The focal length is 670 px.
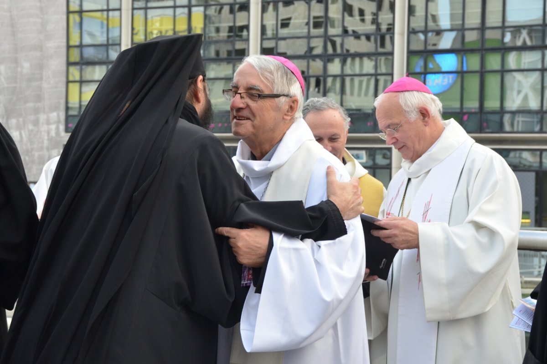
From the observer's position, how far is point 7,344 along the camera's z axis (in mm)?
2402

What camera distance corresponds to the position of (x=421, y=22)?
29734 mm

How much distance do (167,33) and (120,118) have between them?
32.0m

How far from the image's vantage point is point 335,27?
3067cm

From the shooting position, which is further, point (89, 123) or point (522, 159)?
point (522, 159)

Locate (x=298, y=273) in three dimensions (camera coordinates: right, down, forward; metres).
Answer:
(0.10, 0.35, 2.60)

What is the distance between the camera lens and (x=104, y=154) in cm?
239

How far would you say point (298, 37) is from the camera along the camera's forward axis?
1219 inches

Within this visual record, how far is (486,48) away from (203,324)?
28554mm

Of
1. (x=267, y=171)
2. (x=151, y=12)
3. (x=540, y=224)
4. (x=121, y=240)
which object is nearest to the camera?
(x=121, y=240)

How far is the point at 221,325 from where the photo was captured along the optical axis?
254 centimetres

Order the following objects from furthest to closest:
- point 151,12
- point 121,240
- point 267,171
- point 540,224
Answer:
point 151,12, point 540,224, point 267,171, point 121,240

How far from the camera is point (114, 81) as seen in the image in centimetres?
249

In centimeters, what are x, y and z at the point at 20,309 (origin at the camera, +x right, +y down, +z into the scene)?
(-90, 45, 240)

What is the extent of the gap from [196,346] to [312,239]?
0.63 metres

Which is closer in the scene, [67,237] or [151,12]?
[67,237]

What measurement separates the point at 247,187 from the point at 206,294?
1.51ft

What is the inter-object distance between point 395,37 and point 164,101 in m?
28.7

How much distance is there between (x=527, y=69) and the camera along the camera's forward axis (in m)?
28.3

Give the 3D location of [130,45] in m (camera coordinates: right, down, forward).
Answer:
(-7.05, -6.75, 33.28)

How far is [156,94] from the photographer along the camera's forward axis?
2.45 m

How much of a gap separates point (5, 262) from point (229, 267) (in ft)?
3.23

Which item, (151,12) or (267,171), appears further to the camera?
(151,12)
